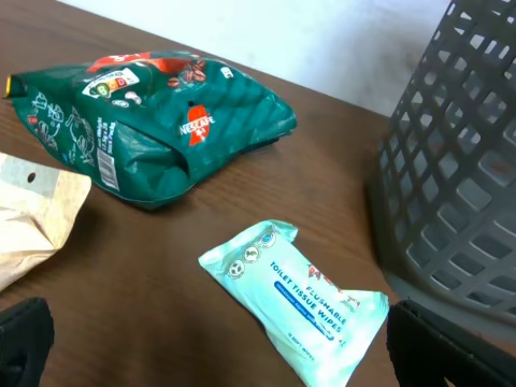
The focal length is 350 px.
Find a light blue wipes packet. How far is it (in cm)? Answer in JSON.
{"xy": [321, 320], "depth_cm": 22.0}
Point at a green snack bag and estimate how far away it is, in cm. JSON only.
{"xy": [145, 117], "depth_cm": 27.6}
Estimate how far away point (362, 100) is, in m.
0.592
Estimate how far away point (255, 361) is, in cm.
23.3
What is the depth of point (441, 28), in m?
0.322
